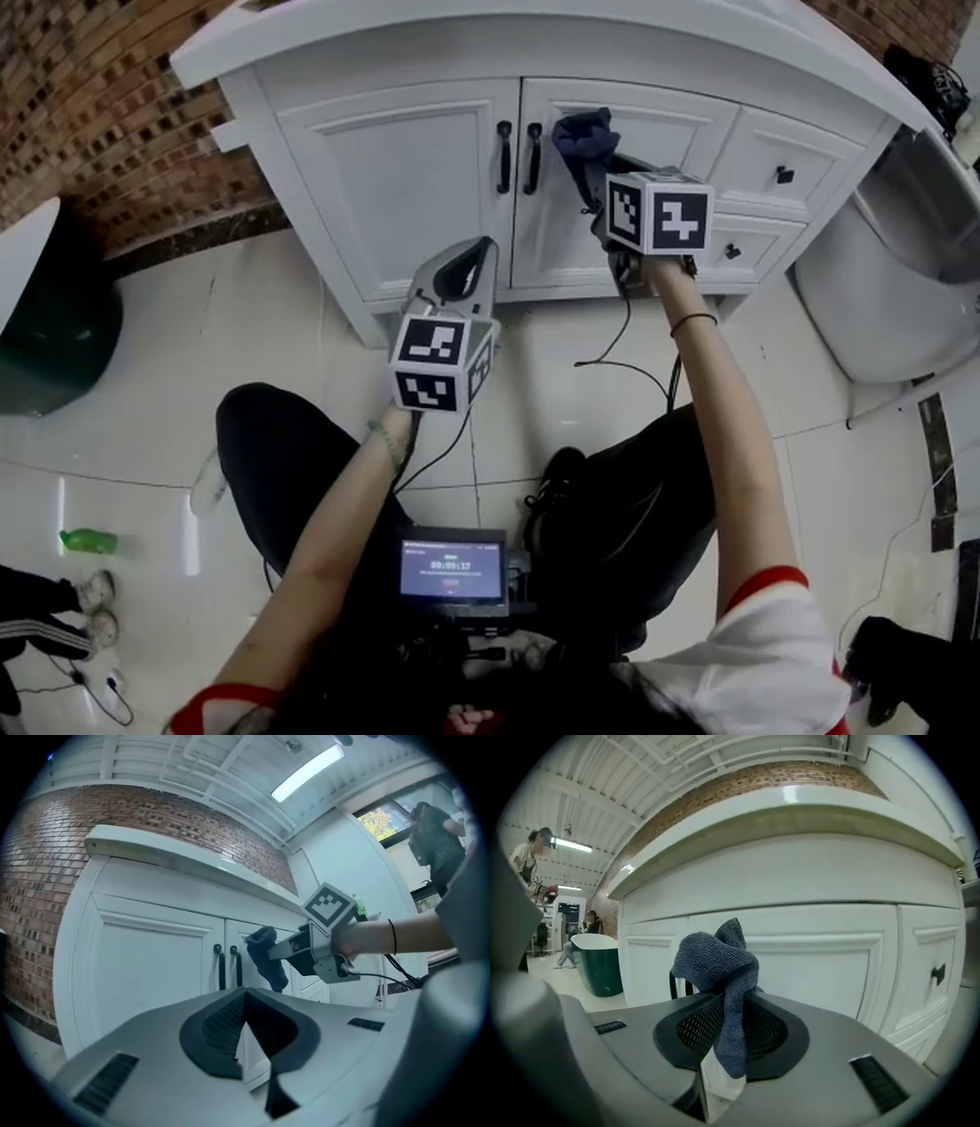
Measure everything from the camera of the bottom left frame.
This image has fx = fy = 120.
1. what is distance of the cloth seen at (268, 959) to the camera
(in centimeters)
The depth of the cloth seen at (268, 959) is 23.8 cm.
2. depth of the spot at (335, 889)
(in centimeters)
Relative to the camera, the spot at (335, 889) sits at a depth of 14.2 cm.
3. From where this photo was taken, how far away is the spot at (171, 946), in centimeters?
From the lens, the spot at (171, 946) is about 20.2 cm away.
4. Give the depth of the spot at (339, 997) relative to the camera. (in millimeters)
From the lens, the spot at (339, 997) is about 671 mm away.
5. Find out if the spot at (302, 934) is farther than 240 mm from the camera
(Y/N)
N
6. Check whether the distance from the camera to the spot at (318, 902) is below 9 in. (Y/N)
Y
